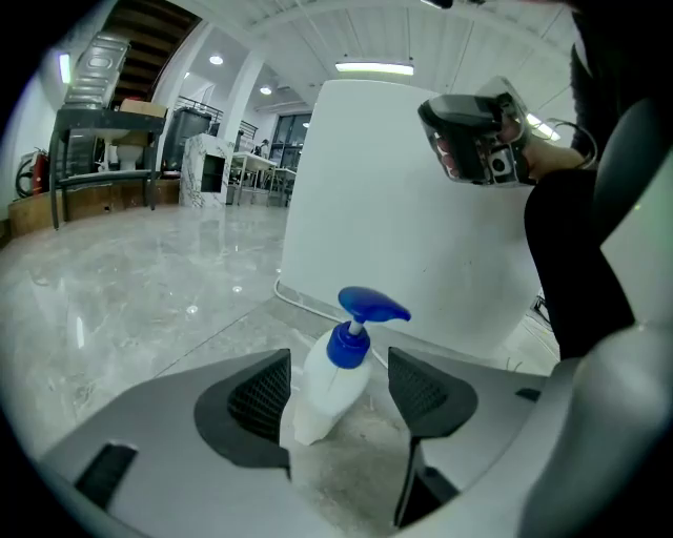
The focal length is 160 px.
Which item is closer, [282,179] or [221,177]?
[221,177]

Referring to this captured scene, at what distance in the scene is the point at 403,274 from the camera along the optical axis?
34.1 centimetres

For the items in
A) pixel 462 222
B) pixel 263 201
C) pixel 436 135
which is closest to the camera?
pixel 436 135

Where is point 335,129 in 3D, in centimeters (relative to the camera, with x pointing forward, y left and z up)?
(28.8, 1.1, 31.6)

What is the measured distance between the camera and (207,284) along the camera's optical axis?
0.345 metres

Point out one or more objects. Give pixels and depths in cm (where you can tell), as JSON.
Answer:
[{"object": "grey floor", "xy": [136, 284]}, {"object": "bottle", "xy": [324, 397]}, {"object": "bathtub", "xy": [406, 211], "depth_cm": 30.2}]

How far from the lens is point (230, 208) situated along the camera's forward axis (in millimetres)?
1655

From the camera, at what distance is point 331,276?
399mm

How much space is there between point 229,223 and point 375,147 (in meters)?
1.116

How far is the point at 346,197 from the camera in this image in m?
0.330

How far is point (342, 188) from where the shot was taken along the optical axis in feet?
1.071

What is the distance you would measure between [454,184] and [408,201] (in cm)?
10.4

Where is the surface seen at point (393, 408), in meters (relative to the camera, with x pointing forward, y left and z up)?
(0.190, -0.080, -0.211)

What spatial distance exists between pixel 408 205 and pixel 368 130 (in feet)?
0.607

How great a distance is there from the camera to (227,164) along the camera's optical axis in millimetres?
1487

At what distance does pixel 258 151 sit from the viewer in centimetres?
367.1

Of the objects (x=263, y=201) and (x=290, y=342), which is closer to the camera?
(x=290, y=342)

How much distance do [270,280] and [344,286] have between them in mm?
232
